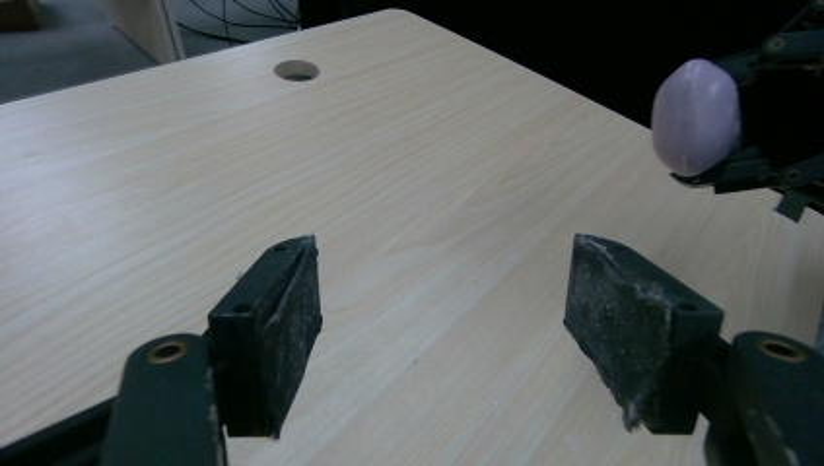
<question>Give the true size of the purple soap bar along its longest axis. Use a full sentence.</question>
<answer>Taking its longest dimension, the purple soap bar measures about 52mm.</answer>
<question>I'd like the distance from the camera to the purple soap bar. Use a full sentence.</question>
<answer>The distance between the lens and the purple soap bar is 187mm.</answer>
